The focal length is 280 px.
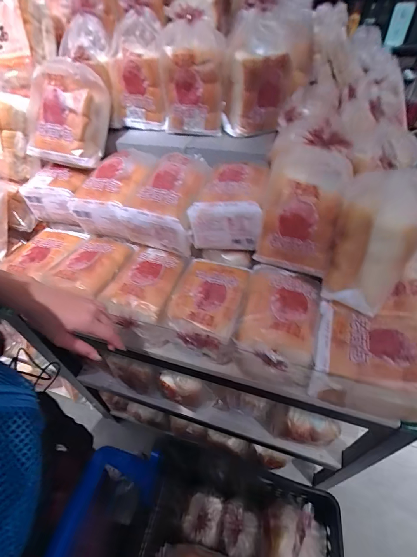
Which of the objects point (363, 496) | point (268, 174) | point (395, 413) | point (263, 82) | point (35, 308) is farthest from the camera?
point (363, 496)

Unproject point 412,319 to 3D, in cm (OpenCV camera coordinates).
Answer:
(35.0, 7.1, 48.6)

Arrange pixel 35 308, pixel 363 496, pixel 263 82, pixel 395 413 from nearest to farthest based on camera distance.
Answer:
pixel 35 308 < pixel 395 413 < pixel 263 82 < pixel 363 496

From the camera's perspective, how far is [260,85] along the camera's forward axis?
652mm

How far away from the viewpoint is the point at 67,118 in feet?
2.026

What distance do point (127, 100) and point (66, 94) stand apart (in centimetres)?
15.6

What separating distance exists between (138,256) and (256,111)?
416 mm

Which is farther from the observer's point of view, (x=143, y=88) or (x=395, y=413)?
(x=143, y=88)

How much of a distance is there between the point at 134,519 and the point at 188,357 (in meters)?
0.355

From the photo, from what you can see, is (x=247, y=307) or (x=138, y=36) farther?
(x=138, y=36)

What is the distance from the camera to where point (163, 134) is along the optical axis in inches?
29.17

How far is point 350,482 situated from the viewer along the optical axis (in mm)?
1076

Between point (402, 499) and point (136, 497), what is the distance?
102.2 cm

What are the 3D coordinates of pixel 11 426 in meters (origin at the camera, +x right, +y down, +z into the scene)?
(-0.217, 0.164, 0.313)

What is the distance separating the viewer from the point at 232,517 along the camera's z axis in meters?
0.816

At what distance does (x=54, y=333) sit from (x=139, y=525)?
472 mm

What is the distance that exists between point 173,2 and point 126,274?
0.558 metres

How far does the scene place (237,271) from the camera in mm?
592

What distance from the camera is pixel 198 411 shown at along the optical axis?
813 mm

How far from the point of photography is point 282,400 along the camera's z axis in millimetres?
543

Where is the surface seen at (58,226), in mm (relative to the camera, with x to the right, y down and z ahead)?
(-378, -132, 715)

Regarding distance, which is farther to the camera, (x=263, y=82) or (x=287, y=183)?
(x=263, y=82)

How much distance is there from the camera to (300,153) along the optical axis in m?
0.490
